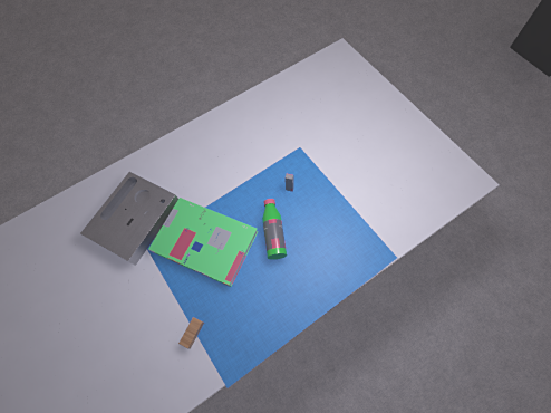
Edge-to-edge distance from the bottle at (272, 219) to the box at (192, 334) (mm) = 215
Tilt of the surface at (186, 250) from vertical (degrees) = 90
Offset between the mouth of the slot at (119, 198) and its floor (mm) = 25
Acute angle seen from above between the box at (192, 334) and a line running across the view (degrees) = 64
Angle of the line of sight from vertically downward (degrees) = 24
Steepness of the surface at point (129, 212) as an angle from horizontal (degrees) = 1
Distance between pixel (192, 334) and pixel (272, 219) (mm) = 333
